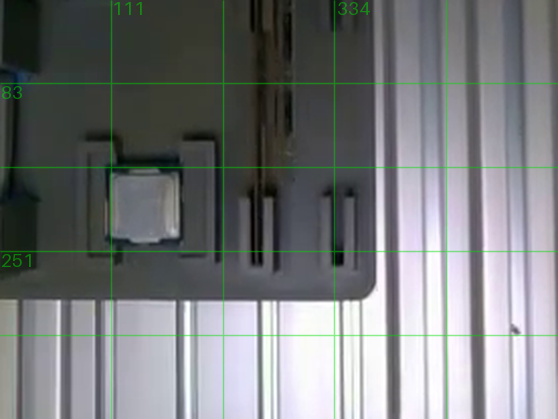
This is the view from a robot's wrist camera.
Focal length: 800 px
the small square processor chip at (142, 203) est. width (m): 0.03
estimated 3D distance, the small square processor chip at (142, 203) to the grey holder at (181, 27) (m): 0.08
